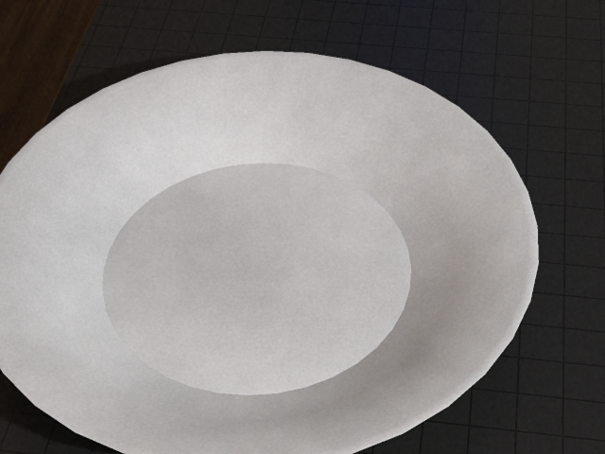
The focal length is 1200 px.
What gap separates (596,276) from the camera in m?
0.392

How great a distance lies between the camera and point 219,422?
13.52 inches

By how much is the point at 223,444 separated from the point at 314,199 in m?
0.113

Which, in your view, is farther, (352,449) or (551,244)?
(551,244)

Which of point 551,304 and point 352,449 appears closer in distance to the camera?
point 352,449

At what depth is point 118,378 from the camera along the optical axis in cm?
35.8

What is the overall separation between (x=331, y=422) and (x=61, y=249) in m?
0.114

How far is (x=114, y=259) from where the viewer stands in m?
0.398

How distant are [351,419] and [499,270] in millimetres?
71

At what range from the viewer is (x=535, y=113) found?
448mm

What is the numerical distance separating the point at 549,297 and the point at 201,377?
115 millimetres

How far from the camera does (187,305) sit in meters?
0.383

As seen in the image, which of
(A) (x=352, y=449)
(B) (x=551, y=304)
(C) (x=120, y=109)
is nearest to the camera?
(A) (x=352, y=449)

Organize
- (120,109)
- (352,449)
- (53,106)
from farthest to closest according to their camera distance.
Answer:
(53,106) > (120,109) > (352,449)

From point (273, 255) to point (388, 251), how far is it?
0.038 m

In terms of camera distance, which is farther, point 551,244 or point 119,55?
point 119,55

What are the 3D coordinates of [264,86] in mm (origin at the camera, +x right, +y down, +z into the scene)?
(-14, -51, 436)

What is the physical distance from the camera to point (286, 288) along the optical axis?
1.269ft

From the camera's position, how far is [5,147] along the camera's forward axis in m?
0.780

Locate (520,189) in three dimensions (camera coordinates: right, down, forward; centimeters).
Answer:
(7.0, -1.2, 38.7)

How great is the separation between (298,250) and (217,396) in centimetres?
6.4

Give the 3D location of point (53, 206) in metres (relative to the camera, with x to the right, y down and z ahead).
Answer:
(-0.083, -0.007, 0.401)

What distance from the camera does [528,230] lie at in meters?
0.374
